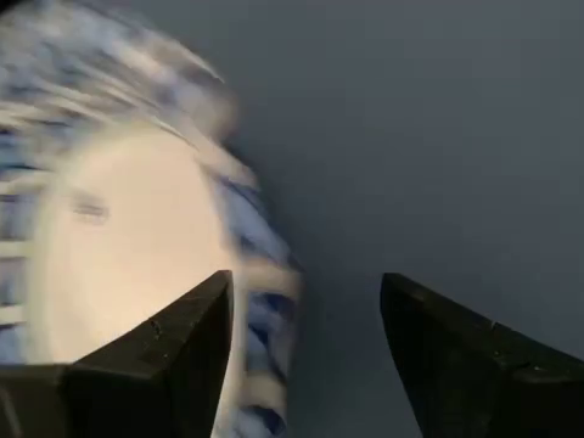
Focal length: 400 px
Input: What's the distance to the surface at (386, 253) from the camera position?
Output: 11.8cm
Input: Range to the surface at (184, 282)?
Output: 13.8cm
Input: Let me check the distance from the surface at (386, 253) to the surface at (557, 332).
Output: 4.5cm
